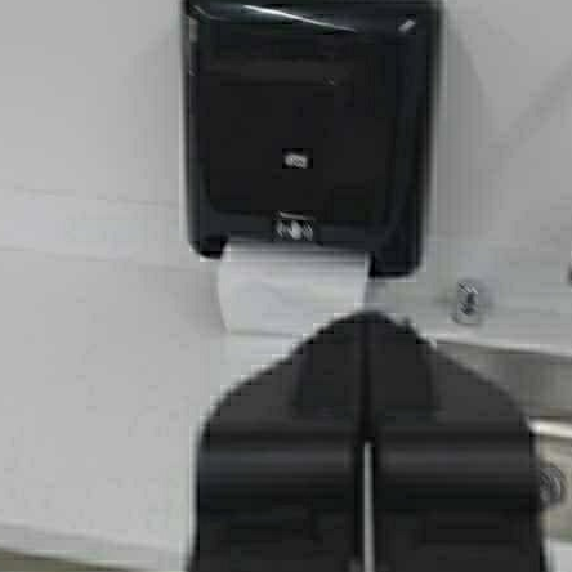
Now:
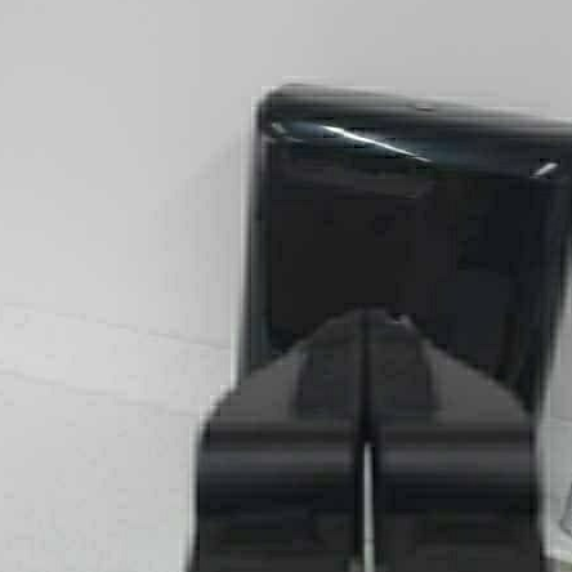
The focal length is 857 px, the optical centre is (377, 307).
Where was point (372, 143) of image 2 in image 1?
[273, 16]
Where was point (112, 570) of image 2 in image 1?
[105, 364]
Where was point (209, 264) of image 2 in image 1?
[155, 135]
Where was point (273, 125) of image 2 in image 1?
[195, 8]
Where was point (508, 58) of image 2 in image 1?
out of view
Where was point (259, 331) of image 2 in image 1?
[200, 175]
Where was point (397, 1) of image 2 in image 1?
out of view
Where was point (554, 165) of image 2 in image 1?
[413, 21]
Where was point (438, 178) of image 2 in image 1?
[326, 40]
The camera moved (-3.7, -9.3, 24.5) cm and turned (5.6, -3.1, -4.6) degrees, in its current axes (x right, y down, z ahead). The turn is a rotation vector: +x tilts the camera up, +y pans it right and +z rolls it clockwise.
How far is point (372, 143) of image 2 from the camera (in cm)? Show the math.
Match in image 1: (273, 16)
Lens distortion: small
Corrected for the turn = (273, 16) rotated by (-5.6, 3.1, 4.6) degrees = (342, 102)
Shift in y = 102 - 143 = -41 px
Pixels from centre = 102 - 307 = -205 px
Depth = (focal length · move down - pixels from centre · move ahead) / shift = (857 · (-9.3) - (-205) · 24.5) / (-41) = (-7970.1 - (-5022.5)) / (-41) = -2947.6 / (-41) = 71.9 cm
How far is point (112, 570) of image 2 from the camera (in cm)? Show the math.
Match in image 1: (105, 364)
Lens distortion: small
Corrected for the turn = (105, 364) rotated by (-5.6, 3.1, 4.6) degrees = (146, 427)
Shift in y = 427 - 570 = -143 px
Pixels from centre = 427 - 307 = 120 px
Depth = (focal length · move down - pixels from centre · move ahead) / shift = (857 · (-9.3) - 120 · 24.5) / (-143) = (-7970.1 - 2940) / (-143) = -10910.1 / (-143) = 76.3 cm
